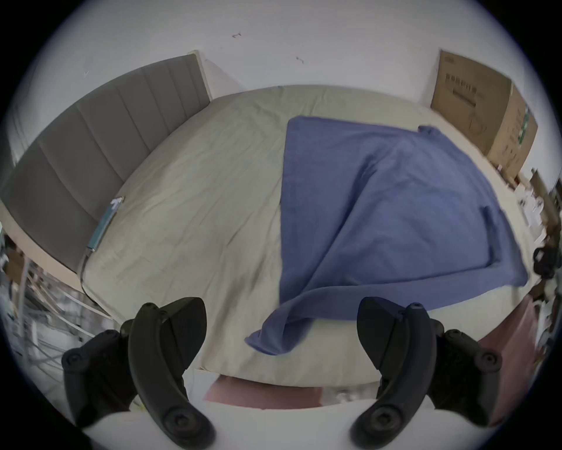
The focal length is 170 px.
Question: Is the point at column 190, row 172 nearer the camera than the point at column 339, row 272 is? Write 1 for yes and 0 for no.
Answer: 0

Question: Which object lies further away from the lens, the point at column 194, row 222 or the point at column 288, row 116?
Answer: The point at column 288, row 116

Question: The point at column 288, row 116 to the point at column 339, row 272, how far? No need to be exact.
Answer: 0.44 m

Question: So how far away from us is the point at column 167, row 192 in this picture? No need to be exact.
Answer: 0.28 m

